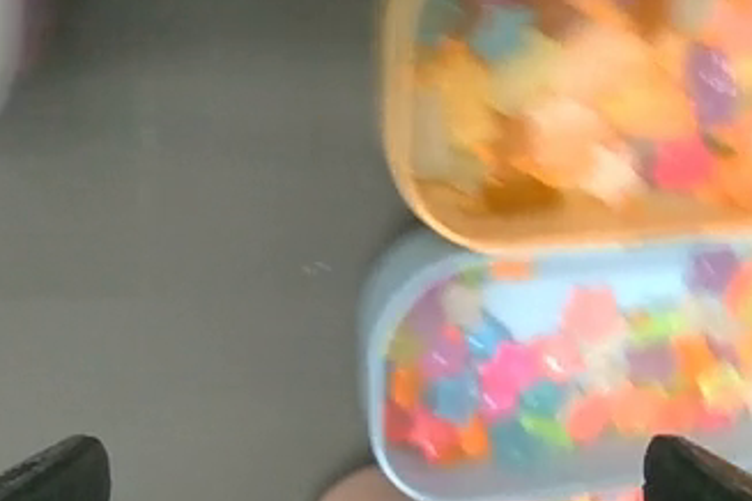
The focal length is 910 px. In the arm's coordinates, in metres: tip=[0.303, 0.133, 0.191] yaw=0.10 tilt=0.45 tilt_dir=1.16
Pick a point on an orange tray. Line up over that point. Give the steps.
Orange tray: at (546, 3)
Spot straight below the gripper: (257, 161)
Error right in the image ≈ 0.091 m
Error up in the image ≈ 0.052 m
Image right, in the arm's axes = (cos(yaw), sin(yaw)) = (cos(0.10), sin(0.10)) = (0.995, 0.100)
Image up, in the arm's axes = (-sin(yaw), cos(yaw)) = (-0.100, 0.995)
Move = error right × image right + error up × image up = 0.091 × (0.995, 0.100) + 0.052 × (-0.100, 0.995) = (0.085, 0.061) m
New position = tip + move = (0.303, 0.133) + (0.085, 0.061) = (0.388, 0.194) m
Distance to move = √(0.085² + 0.061²) = 0.105 m
Lined up to begin with (within 0.02 m)? 0.105 ≥ 0.02, so no
